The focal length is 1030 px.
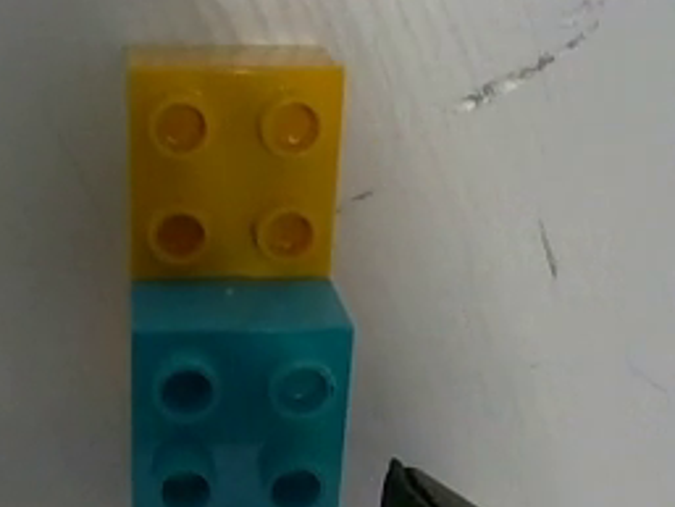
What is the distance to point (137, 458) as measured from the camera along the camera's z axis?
14.7cm

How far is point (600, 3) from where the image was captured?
17.8 cm

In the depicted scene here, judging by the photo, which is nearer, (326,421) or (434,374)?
(326,421)

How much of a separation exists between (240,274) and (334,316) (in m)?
0.018

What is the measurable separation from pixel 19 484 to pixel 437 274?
0.286 feet

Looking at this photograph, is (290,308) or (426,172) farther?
(426,172)

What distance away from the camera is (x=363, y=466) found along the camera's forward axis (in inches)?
7.88

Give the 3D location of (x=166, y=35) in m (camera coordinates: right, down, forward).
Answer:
(-0.027, -0.034, 0.165)

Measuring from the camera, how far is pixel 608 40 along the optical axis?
18.0cm

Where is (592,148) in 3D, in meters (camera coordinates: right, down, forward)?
(0.042, -0.017, 0.186)

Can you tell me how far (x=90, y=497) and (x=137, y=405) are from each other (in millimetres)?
57

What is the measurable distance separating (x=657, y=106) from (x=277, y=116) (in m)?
0.070

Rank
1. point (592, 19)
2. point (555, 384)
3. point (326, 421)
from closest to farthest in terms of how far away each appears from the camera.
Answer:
point (326, 421) < point (592, 19) < point (555, 384)

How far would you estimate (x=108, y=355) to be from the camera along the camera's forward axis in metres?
0.182

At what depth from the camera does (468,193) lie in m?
0.185

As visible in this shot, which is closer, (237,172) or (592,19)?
(237,172)

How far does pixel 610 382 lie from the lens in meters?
0.204

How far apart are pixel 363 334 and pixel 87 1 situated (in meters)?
0.075

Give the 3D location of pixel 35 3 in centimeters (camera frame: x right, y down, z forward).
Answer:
(-4.7, -3.9, 15.9)

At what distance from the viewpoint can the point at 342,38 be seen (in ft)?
0.561

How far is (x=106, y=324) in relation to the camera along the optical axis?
18.0 centimetres

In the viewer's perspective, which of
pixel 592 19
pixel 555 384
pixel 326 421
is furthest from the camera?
pixel 555 384

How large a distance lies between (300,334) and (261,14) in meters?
0.054
